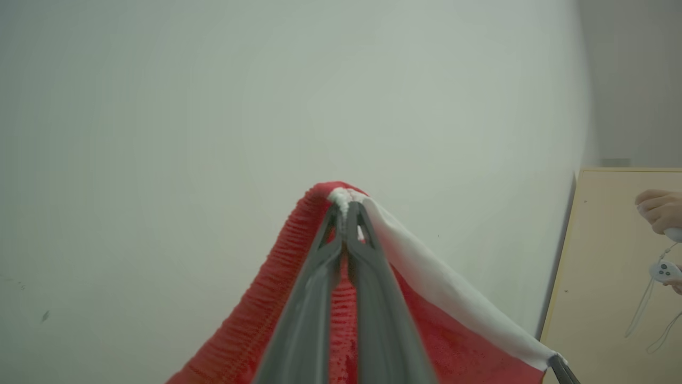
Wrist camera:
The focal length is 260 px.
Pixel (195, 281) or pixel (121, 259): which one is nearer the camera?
pixel (121, 259)
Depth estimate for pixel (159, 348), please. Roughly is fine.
about 28 centimeters
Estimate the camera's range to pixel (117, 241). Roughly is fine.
about 26 centimeters
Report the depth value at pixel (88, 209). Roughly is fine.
about 24 centimeters
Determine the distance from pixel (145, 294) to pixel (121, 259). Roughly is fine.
about 5 centimeters
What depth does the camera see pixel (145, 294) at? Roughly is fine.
about 27 centimeters
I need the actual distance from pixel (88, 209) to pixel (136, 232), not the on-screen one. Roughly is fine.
about 5 centimeters
